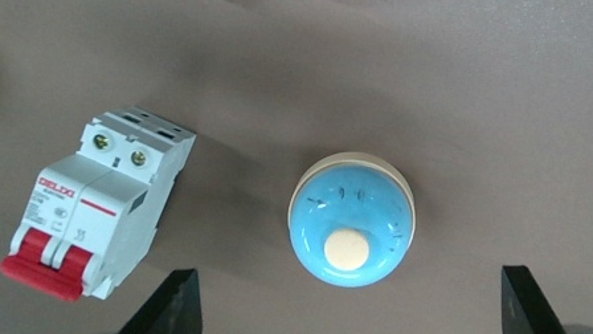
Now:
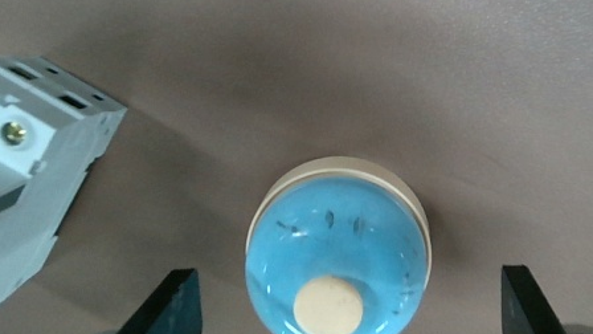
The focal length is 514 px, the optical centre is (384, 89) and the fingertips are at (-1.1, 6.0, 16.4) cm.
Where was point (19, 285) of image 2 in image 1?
[137, 263]
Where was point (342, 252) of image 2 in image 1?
[351, 213]
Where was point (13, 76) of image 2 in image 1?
[128, 122]
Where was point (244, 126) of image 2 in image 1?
[277, 138]
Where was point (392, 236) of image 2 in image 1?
[384, 200]
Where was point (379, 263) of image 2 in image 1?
[377, 217]
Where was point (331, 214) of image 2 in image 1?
[342, 189]
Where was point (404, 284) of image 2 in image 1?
[395, 230]
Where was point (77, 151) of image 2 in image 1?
[171, 167]
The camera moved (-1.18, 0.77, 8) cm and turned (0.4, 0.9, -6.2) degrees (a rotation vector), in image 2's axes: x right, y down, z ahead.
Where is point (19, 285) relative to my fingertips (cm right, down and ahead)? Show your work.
In image 1: (137, 263)
Lens distortion: small
Corrected for the turn = (137, 263) rotated by (-0.4, -0.9, 6.2) degrees = (109, 240)
Disparity in x = 109 - 19 = 90 px
Pixels from centre = 109 - 384 = -275 px
Depth = (focal length * move right - pixels from centre * move ahead) / disparity = (514 * (-1.18) - (-275) * 8) / 90 = (-606.52 - (-2200)) / 90 = 1593.48 / 90 = 17.7 cm
Right of the camera = (x - centre x) * depth / focal length = (19 - 384) * 17.7 / 514 = -12.6 cm
Down from the camera = (y - centre y) * depth / focal length = (285 - 89) * 17.7 / 514 = 6.7 cm
Offset = (right, down, depth) - fingertips = (-12.6, 6.7, 17.7) - (-1.1, 6.0, 16.4) = (-11.5, 0.7, 1.3) cm
Is that point where the fingertips would close? no
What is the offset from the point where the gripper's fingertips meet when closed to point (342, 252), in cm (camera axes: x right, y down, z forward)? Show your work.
In image 1: (351, 213)
Lens distortion: small
Corrected for the turn = (351, 213) rotated by (-0.4, -0.9, 6.2) degrees = (329, 212)
Disparity in y = 212 - 252 = -40 px
Pixels from centre = 212 - 89 = 123 px
Depth = (focal length * move down - pixels from centre * move ahead) / disparity = (514 * 0.77 - 123 * 8) / (-40) = (395.78 - 984) / (-40) = -588.22 / (-40) = 14.7 cm
Right of the camera = (x - centre x) * depth / focal length = (342 - 384) * 14.7 / 514 = -1.2 cm
Down from the camera = (y - centre y) * depth / focal length = (252 - 89) * 14.7 / 514 = 4.7 cm
Offset = (right, down, depth) - fingertips = (-1.2, 4.7, 14.7) - (-1.1, 6.0, 16.4) = (-0.1, -1.3, -1.7) cm
Is that point where the fingertips would close? maybe
